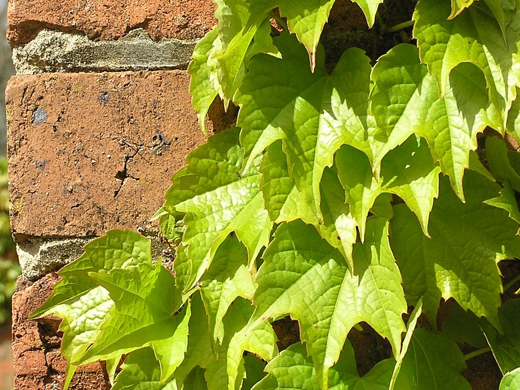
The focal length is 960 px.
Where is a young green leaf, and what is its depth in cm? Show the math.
Position in the image: (331, 291)
Opposite edges: (259, 270), (406, 311)
Span in the image = sqrt((406 - 259)^2 + (311 - 270)^2) = 153 px
Actual span: about 5.5 cm
Depth = focal length * actual span / span in the image = 960 * 5.5 / 153 = 34.5 cm
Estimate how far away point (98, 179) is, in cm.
39.5
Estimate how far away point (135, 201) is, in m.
0.395
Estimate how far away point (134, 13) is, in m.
0.396
